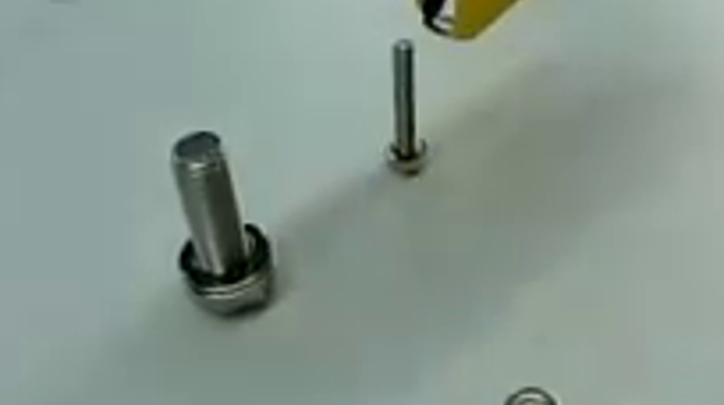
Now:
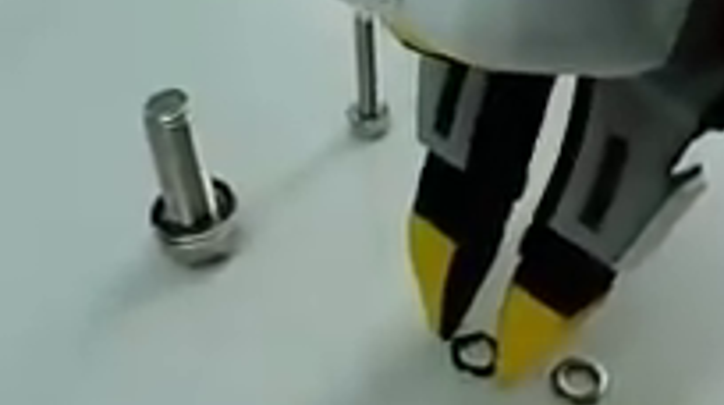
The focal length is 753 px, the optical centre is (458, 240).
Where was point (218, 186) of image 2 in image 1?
[251, 232]
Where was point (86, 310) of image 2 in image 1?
[114, 361]
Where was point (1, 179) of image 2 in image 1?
[18, 215]
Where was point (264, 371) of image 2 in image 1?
out of view
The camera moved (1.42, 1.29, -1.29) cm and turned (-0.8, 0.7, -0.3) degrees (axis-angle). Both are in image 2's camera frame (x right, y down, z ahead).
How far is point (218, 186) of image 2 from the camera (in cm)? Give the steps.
Match in image 1: (251, 232)
Lens distortion: too large to triangulate
Depth by eye: about 29.0 cm
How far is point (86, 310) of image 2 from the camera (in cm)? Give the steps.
Match in image 1: (114, 361)
Lens distortion: too large to triangulate
Depth by eye: about 26.3 cm
